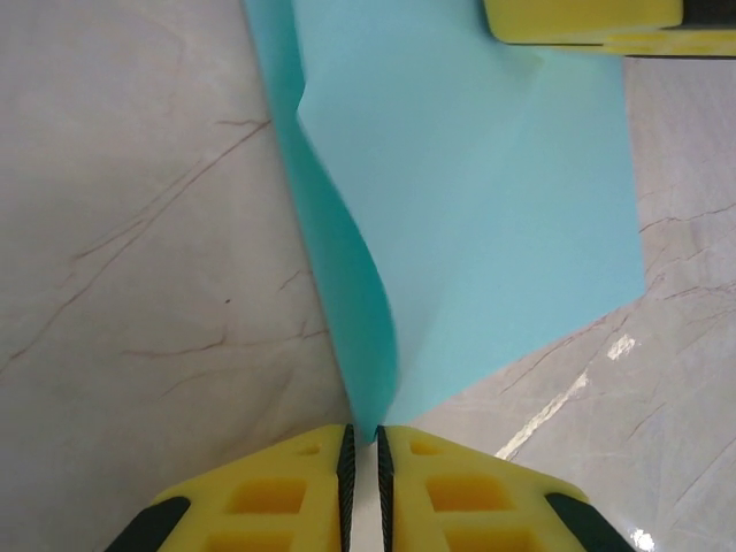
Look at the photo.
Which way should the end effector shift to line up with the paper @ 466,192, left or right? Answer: The paper @ 466,192? right.
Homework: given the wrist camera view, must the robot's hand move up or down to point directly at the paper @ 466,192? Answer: Should be up.
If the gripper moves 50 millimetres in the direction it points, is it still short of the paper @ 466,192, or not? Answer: no
